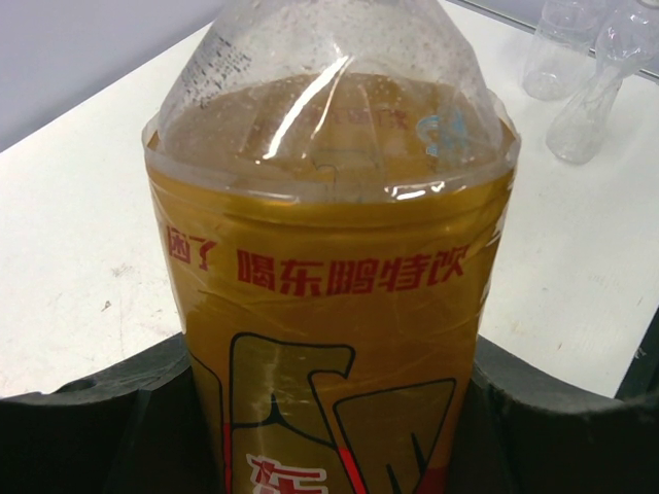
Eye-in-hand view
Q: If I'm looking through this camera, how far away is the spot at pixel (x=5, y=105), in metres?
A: It's about 0.556 m away.
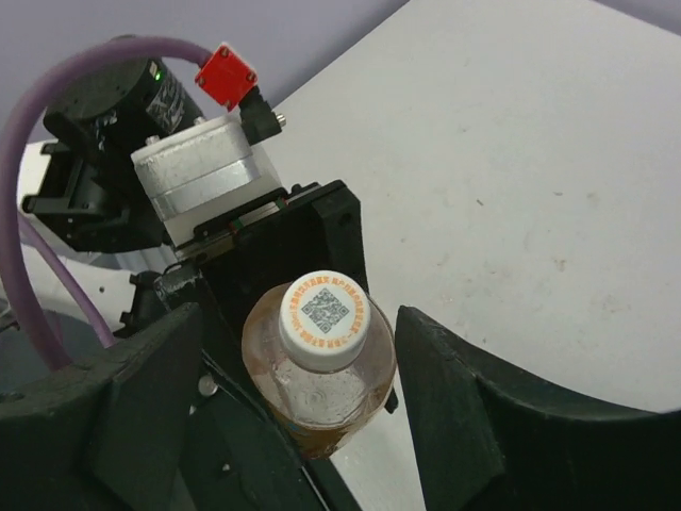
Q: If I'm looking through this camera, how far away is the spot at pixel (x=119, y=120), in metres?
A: It's about 0.216 m away.
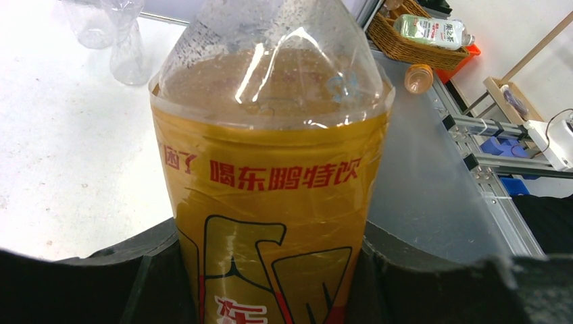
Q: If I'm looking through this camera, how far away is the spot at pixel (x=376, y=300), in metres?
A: It's about 0.071 m away.
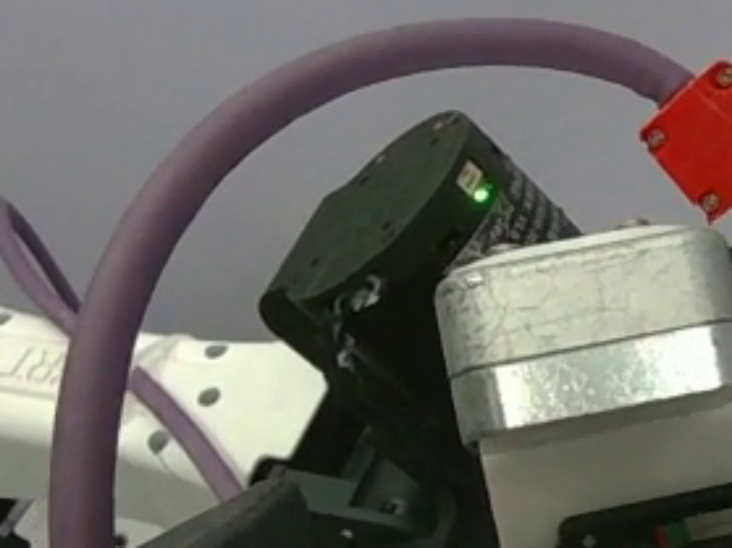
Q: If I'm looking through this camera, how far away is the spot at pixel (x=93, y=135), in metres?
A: It's about 0.689 m away.
